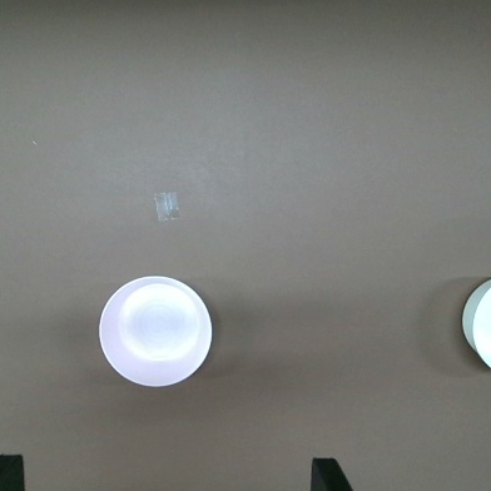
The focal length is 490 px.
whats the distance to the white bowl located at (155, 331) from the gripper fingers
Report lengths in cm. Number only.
39.6
